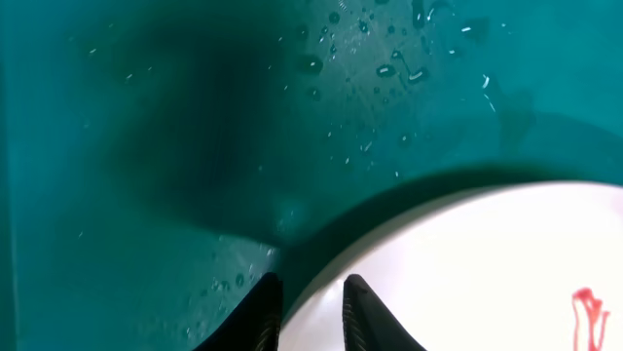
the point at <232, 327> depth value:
0.063 m
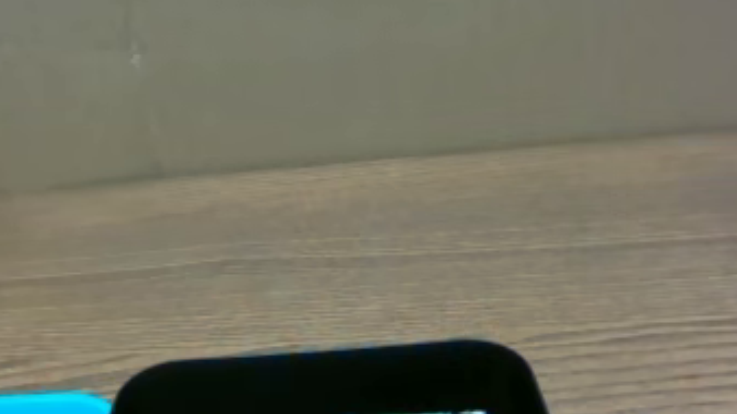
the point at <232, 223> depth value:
0.549 m
